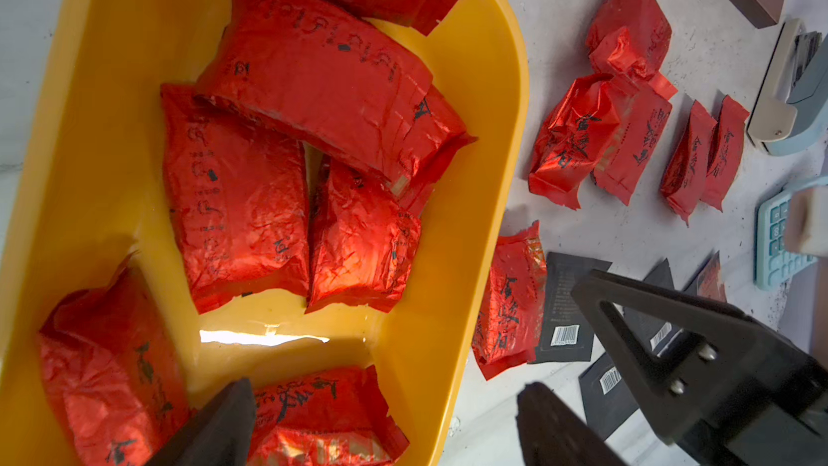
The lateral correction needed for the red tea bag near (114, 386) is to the left.
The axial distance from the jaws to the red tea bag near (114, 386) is 0.01 m.
